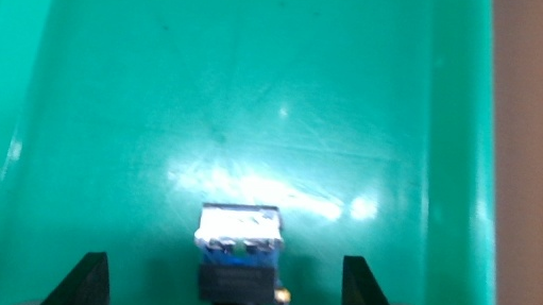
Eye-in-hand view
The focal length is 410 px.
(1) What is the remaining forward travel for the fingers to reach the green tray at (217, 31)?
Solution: 75 mm.
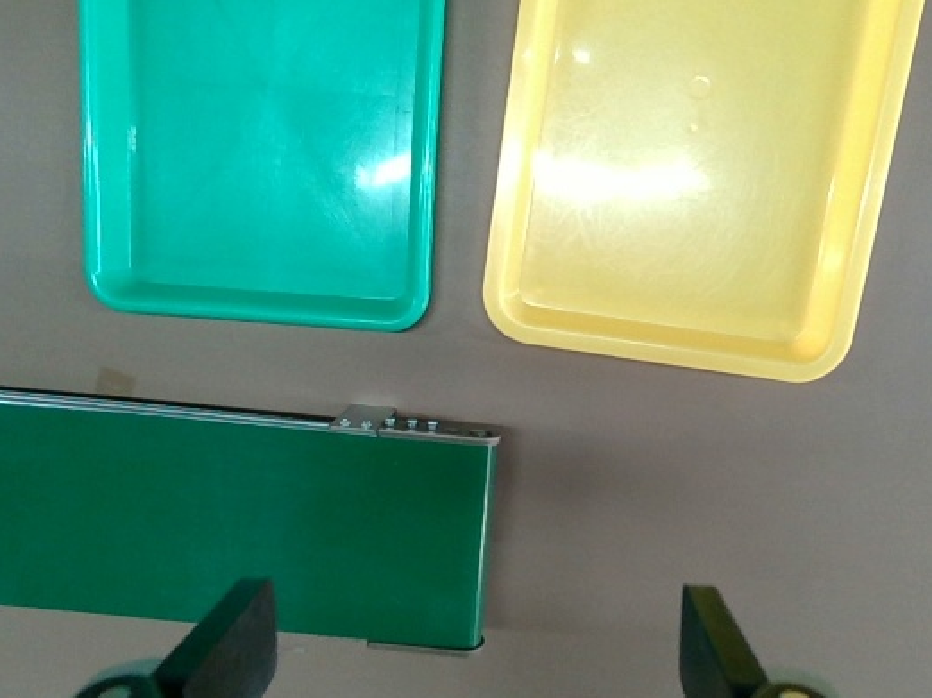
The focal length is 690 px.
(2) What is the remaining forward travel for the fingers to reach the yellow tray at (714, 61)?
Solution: 352 mm.
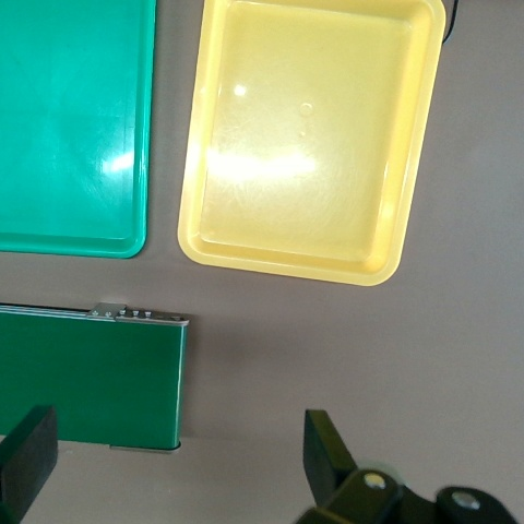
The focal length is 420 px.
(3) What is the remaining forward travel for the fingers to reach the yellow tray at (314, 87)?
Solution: 361 mm.
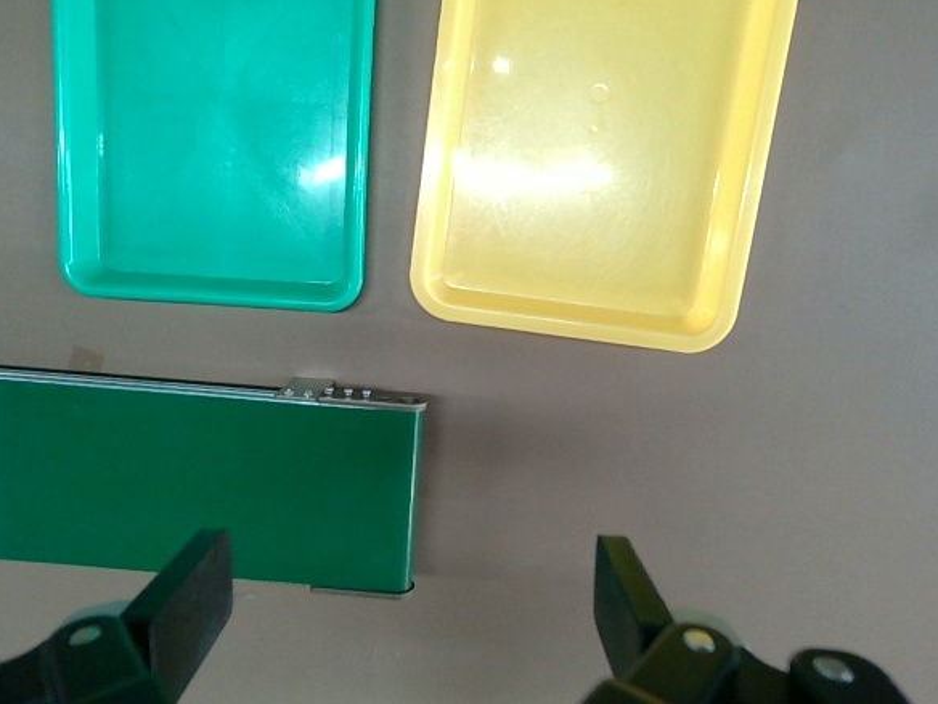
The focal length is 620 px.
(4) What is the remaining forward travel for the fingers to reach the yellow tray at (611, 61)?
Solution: 361 mm.
